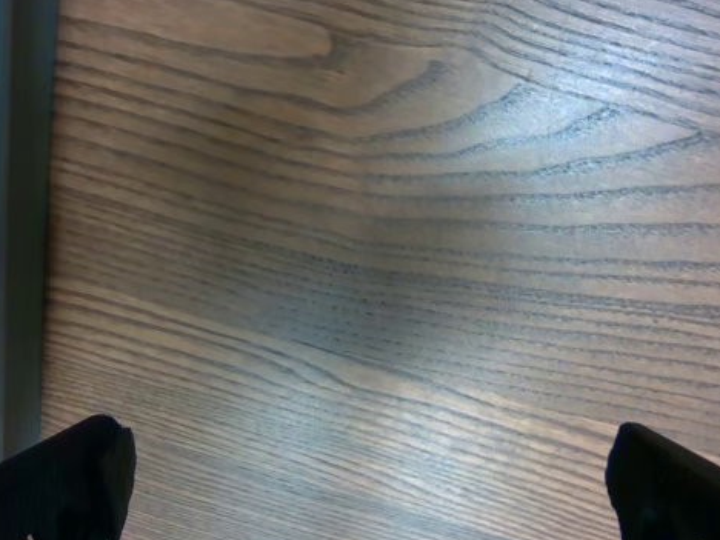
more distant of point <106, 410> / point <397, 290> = point <106, 410>
